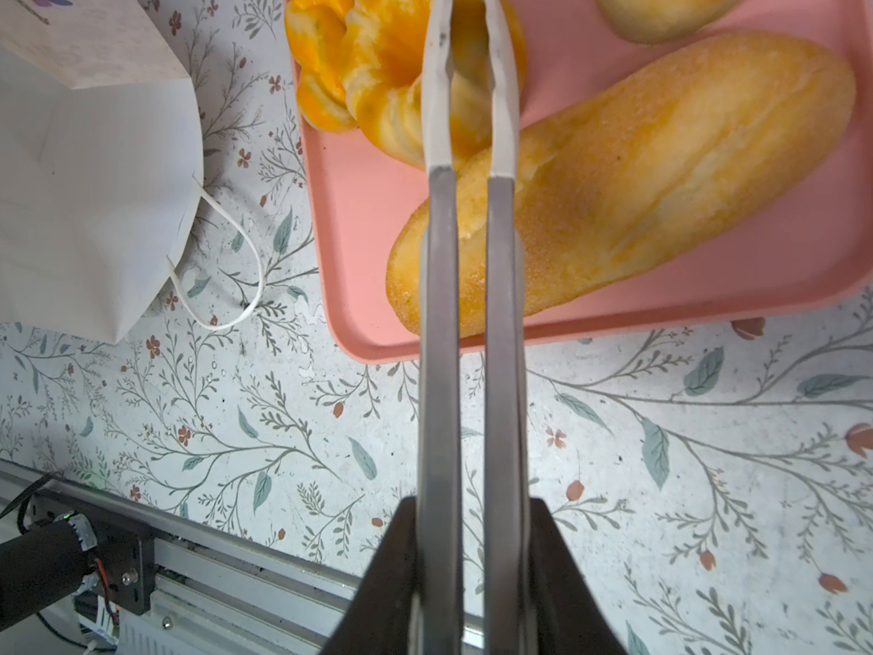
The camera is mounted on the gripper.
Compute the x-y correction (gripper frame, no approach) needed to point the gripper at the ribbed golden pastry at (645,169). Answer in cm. It's 6 cm to the right and 7 cm up in the gripper's frame.
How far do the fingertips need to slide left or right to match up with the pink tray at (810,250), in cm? Estimate: 14 cm to the right.
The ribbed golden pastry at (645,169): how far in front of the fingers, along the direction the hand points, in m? 0.07 m more.
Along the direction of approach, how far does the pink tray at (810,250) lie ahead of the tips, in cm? Something like 8 cm.
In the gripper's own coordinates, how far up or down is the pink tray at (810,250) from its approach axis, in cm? For the arm to point straight at the pink tray at (810,250), its up/down shift in the end effector's frame is 4 cm up.
